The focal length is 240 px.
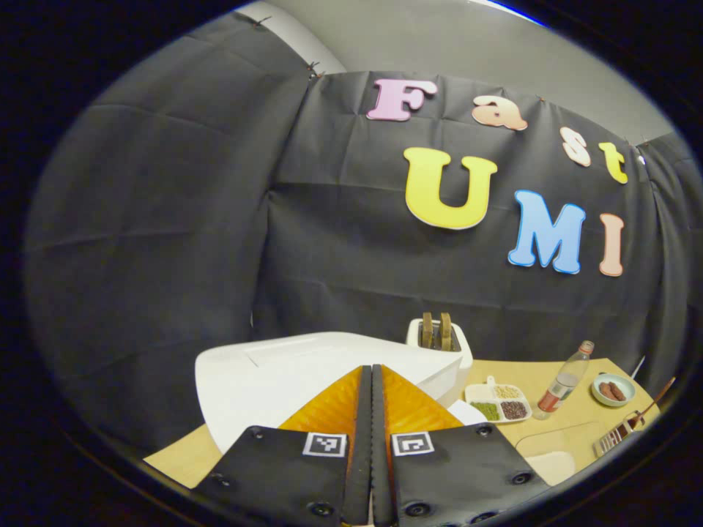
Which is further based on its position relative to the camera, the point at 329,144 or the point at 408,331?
the point at 329,144

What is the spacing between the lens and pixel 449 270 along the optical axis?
2.446 ft

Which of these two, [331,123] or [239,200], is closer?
[239,200]

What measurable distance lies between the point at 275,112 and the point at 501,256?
44.06 inches

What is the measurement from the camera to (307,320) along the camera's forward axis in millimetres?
867

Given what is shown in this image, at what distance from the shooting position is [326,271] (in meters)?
0.840

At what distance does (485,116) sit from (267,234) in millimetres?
1081

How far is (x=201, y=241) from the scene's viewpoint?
2.154 feet

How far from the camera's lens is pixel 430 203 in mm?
741

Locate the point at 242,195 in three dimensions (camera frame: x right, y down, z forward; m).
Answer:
(-0.410, -0.287, 0.774)

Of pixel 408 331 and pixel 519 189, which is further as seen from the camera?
pixel 519 189

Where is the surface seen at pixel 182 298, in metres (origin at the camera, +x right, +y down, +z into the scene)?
(-0.548, 0.127, 0.605)

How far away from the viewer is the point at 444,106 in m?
0.726

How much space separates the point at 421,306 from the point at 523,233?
19.10 inches

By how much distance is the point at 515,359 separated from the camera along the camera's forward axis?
2.265 feet

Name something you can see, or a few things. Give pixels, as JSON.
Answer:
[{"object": "plastic bottle", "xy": [565, 381]}, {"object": "clear board", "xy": [551, 450]}, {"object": "white toaster", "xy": [443, 350]}, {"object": "white rice cooker", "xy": [313, 369]}]

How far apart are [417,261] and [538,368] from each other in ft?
2.015

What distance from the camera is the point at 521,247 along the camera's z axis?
0.676 m
